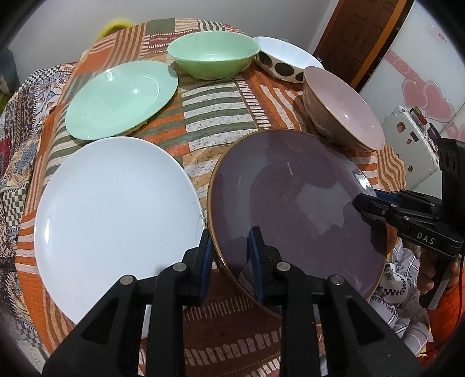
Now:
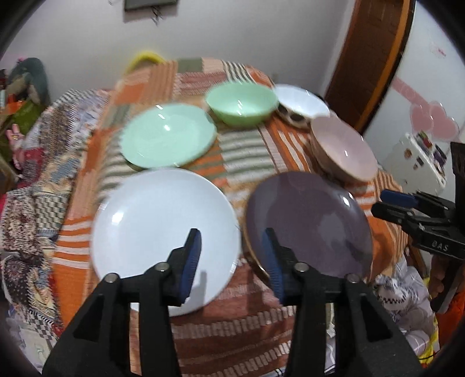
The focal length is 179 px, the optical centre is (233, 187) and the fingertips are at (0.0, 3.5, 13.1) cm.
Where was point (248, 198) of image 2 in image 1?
[217, 168]
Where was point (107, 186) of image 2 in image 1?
[50, 169]
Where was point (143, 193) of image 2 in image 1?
[82, 174]
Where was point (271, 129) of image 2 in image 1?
[250, 82]
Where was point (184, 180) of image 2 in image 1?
[130, 151]
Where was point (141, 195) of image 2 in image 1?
[80, 176]
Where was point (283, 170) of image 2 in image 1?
[267, 127]
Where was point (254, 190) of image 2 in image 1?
[225, 156]
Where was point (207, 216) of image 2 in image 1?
[158, 200]
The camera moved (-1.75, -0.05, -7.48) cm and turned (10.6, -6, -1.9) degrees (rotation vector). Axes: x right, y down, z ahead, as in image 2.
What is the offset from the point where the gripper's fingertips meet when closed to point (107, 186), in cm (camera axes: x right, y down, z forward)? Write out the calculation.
In image 1: (50, 169)
Lens distortion: too large to triangulate
Depth ≈ 24.2 cm
Right of the camera ≈ -20.8 cm
Down from the camera ≈ -0.2 cm
Offset = (right, down, depth) − fingertips = (-20.8, -0.2, 24.2) − (0.0, 3.5, 13.1) = (-20.8, -3.7, 11.1) cm
Between the fingers? no
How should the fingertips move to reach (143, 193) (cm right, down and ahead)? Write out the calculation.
In image 1: (82, 174)
Lens distortion: too large to triangulate
Depth ≈ 23.1 cm
Right of the camera ≈ -12.7 cm
Down from the camera ≈ 0.9 cm
Offset = (right, down, depth) − fingertips = (-12.7, 0.9, 23.1) − (0.0, 3.5, 13.1) = (-12.7, -2.6, 10.0) cm
Between the fingers? no
